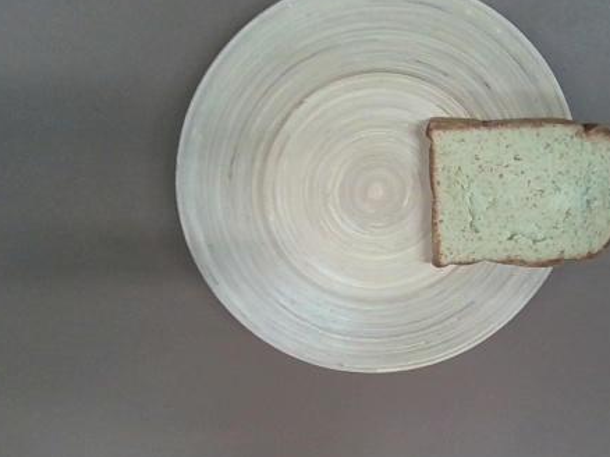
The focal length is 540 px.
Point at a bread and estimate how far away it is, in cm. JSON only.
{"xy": [528, 192], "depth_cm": 40.3}
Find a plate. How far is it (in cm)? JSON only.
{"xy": [305, 194], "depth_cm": 43.1}
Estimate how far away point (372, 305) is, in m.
0.472
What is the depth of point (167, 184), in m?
0.428
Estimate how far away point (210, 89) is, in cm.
36.5
